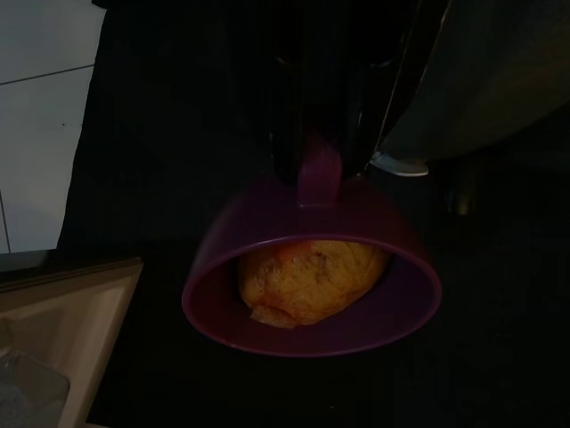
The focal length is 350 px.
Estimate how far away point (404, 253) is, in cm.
9.2
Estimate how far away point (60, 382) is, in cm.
34.3
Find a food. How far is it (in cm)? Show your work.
Position in the image: (296, 284)
Endpoints: (241, 293), (383, 271)
Size in the image = √((383 − 241)² + (293 − 271)²) = 144 px
Actual size ≈ 5.9 cm
Distance = focal length × actual size ÷ size in the image = 350 × 5.9 ÷ 144 = 14.3 cm
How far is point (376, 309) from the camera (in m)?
0.158
